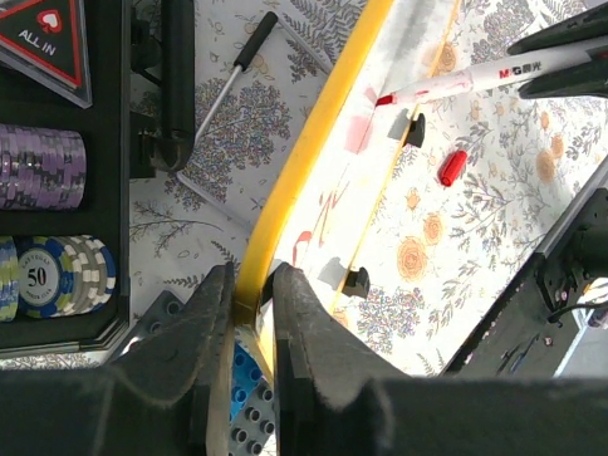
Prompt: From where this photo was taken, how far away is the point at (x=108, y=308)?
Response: 27.0 centimetres

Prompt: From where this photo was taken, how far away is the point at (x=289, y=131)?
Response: 41.3 centimetres

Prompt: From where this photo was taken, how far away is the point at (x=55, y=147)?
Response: 24.3 centimetres

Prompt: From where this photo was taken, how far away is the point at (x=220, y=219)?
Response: 37.1 centimetres

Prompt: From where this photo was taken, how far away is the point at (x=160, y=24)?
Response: 33.0 centimetres

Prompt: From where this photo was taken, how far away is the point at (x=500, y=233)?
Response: 58.6 centimetres

